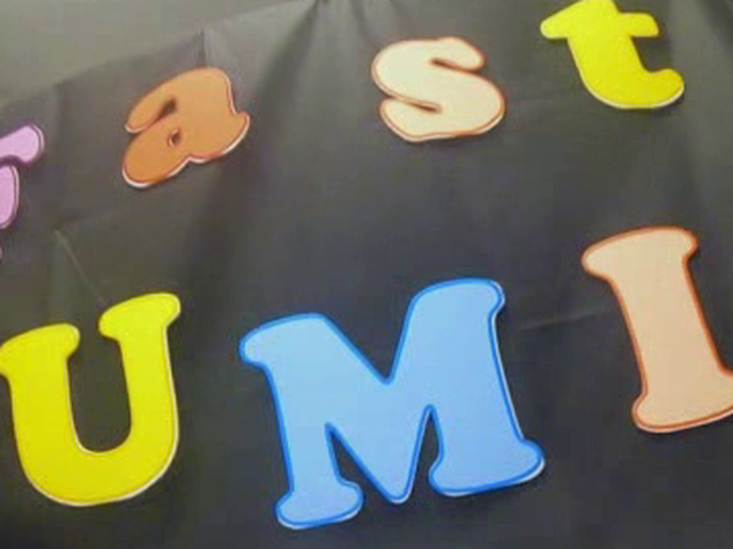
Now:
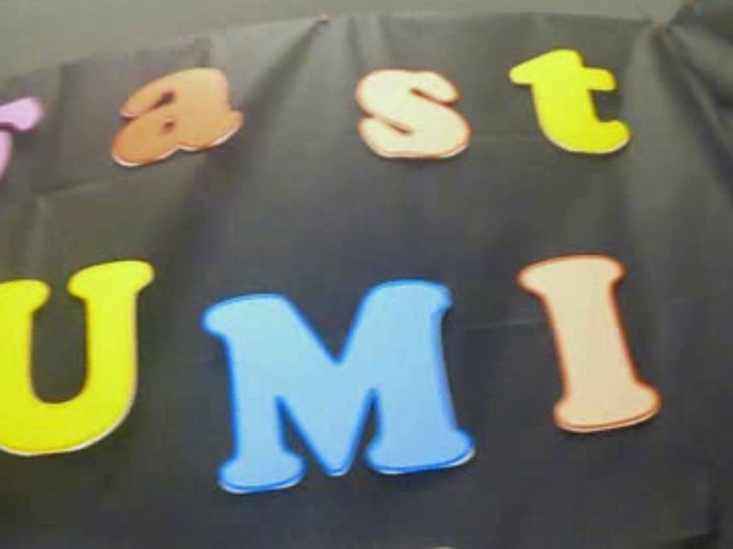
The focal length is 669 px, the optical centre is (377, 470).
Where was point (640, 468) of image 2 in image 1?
[730, 466]
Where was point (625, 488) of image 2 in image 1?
[715, 491]
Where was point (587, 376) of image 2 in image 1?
[665, 367]
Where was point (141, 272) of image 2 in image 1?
[169, 304]
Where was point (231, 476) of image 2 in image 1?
[289, 512]
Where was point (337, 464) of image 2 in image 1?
[398, 490]
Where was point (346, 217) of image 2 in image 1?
[379, 215]
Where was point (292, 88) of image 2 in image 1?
[302, 77]
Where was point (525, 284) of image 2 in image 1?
[588, 268]
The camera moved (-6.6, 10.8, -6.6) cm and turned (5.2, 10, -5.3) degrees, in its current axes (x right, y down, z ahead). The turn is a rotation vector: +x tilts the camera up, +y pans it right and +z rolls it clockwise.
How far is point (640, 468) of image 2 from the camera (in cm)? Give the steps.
Same point in image 1: (730, 466)
Lens distortion: too large to triangulate
Depth ≈ 86.7 cm
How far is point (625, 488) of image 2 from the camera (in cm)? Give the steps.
Same point in image 1: (715, 491)
Lens distortion: too large to triangulate
Depth ≈ 86.4 cm
